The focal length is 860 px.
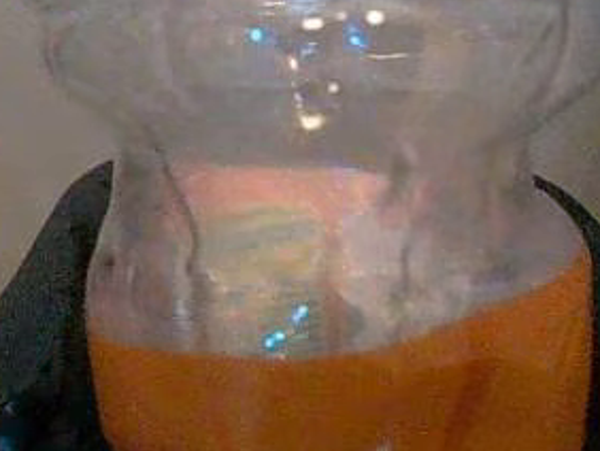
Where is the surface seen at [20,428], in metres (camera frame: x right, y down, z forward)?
(-0.019, 0.014, 0.059)

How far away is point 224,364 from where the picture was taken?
58 mm

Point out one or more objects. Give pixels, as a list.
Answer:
- clear plastic bottle (328, 105)

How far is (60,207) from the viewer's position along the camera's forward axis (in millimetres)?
78

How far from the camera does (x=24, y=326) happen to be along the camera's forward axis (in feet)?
0.213

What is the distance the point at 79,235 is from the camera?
0.073m

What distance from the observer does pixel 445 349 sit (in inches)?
2.37

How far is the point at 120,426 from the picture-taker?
6.4 centimetres

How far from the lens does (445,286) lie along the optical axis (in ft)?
0.206

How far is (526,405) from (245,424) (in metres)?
0.020

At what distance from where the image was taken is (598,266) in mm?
73

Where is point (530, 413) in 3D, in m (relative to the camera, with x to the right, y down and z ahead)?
(0.016, 0.013, 0.063)
